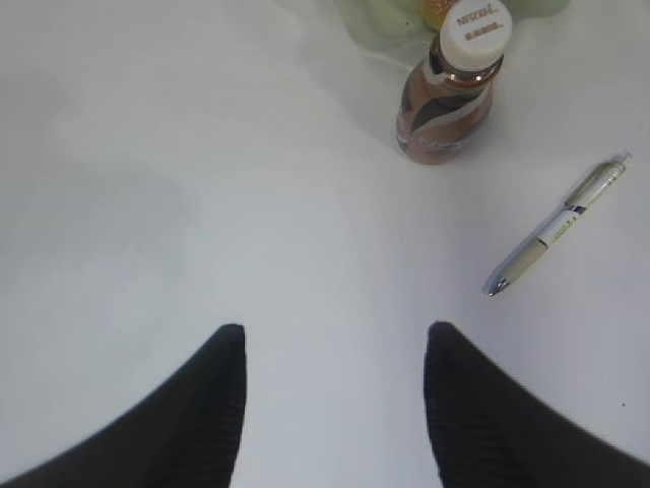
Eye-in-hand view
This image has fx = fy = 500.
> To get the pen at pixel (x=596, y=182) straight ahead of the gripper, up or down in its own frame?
down
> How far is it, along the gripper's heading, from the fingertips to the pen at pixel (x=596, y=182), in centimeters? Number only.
26.2
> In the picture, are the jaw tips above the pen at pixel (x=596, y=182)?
no
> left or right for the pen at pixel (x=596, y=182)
right
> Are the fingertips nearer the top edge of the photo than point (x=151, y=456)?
yes
